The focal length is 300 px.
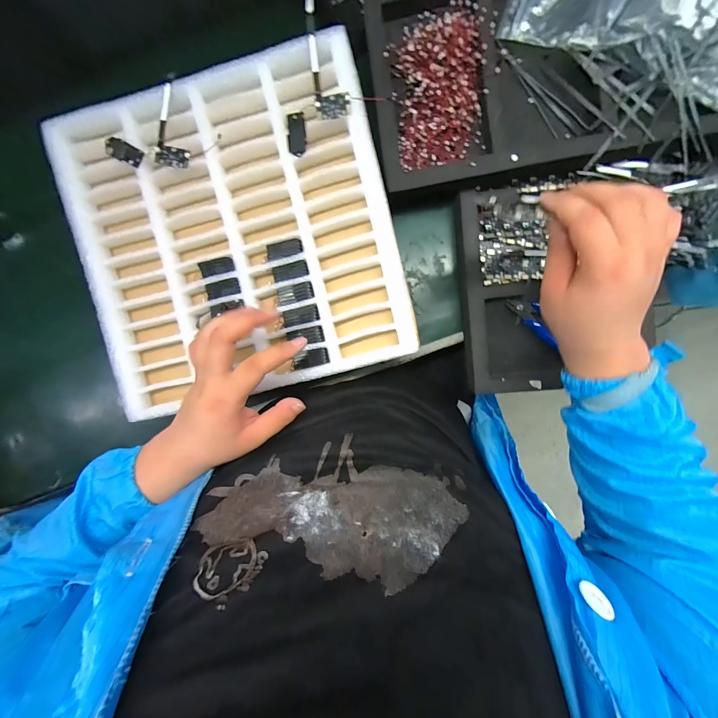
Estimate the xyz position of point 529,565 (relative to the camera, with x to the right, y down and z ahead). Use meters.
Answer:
(0.119, 0.144, 0.211)

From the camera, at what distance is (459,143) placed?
13.92 inches

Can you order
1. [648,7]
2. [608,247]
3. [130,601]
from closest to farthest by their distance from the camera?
[130,601] → [608,247] → [648,7]

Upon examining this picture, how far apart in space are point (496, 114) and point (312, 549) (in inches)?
18.09

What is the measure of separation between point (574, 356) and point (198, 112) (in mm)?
458

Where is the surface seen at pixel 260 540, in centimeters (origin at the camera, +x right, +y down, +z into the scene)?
(-6.7, 12.4, 20.7)

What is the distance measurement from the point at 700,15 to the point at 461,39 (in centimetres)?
22.9

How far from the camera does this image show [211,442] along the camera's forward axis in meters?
0.275

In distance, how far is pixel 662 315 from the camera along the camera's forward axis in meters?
1.105

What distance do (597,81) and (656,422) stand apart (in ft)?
1.163

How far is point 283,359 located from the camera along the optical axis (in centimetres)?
26.2

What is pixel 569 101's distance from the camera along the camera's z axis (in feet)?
1.104

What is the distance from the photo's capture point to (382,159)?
0.348 meters

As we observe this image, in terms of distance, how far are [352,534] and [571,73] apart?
515 mm

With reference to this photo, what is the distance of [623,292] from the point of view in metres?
0.230

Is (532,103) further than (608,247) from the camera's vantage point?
Yes

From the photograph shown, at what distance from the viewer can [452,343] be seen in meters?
0.414

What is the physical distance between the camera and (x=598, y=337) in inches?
10.09

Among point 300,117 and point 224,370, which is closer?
point 224,370

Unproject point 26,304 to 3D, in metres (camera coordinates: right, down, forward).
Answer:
(-0.608, -0.100, 0.554)

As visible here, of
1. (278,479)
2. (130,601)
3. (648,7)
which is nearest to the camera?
(130,601)

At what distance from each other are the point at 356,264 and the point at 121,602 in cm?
31.4

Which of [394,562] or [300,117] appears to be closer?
[394,562]
